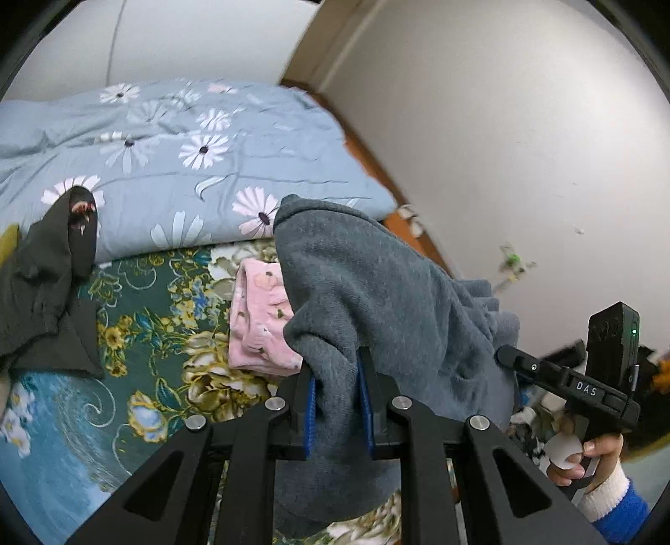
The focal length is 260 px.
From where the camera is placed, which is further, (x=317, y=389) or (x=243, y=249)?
(x=243, y=249)

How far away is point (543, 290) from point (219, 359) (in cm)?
168.7

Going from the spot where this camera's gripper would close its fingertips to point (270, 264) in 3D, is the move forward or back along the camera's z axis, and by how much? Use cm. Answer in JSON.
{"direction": "forward", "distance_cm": 32.0}

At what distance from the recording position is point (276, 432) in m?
0.073

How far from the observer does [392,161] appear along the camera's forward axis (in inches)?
76.30

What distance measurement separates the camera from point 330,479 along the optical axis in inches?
4.06

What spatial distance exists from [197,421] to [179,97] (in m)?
1.068

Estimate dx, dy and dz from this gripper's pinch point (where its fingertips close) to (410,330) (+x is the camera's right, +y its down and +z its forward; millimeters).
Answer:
(41, -12, 1)

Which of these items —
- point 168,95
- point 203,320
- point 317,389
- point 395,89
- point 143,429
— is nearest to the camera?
point 317,389

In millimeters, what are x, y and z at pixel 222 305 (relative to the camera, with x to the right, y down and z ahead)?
(-228, 37, 496)

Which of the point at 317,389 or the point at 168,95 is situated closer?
the point at 317,389

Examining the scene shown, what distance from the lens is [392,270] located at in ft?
0.434

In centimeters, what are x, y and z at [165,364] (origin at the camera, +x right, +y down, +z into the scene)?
(-31.1, 14.1, 38.6)

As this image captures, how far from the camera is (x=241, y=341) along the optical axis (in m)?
0.413

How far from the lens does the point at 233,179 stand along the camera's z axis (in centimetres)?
53.1

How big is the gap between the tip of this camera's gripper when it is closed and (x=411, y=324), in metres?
0.044

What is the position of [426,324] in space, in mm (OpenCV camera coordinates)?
(52, 21, 136)

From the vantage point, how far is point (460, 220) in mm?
1598

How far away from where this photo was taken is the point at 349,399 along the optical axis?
10.3 centimetres

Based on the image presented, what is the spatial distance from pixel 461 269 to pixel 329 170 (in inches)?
53.67

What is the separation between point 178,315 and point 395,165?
2007 millimetres

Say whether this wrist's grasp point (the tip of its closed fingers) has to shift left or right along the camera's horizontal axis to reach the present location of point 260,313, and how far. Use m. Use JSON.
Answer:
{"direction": "left", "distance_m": 0.124}

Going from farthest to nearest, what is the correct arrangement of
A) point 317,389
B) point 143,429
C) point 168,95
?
point 168,95
point 143,429
point 317,389

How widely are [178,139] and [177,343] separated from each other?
539 millimetres

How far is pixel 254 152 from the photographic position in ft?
1.980

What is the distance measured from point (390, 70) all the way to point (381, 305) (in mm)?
2482

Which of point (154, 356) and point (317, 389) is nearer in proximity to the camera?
point (317, 389)
